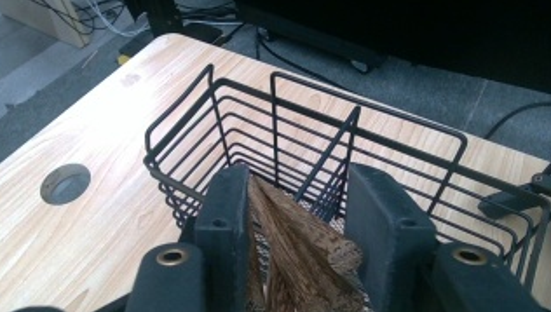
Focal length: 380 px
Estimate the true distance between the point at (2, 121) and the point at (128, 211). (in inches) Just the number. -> 49.6
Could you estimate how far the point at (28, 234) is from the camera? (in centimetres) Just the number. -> 32.9
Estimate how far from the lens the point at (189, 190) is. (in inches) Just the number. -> 7.9
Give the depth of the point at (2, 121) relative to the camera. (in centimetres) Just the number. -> 128.3
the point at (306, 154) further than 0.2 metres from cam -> Yes.
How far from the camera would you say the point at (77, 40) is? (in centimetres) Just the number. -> 150.5
